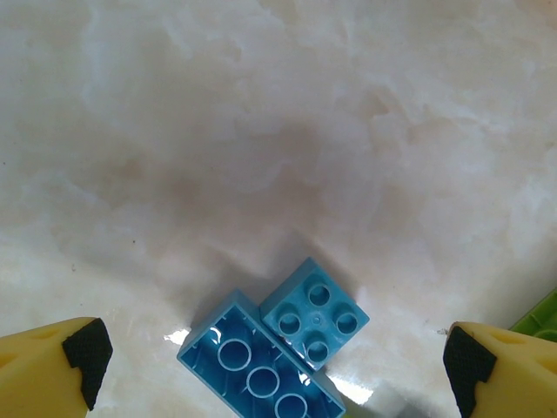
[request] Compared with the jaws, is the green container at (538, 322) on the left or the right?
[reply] right
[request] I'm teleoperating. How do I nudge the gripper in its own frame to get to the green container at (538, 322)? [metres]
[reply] right: 0.122, down: 0.043, forward: 0.051
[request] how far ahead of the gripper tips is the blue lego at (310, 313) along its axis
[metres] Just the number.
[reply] 0.036
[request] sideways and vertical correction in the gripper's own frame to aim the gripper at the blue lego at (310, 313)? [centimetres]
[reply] right: 1.4, down: 2.4
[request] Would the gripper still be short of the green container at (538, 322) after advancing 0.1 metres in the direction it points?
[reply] no
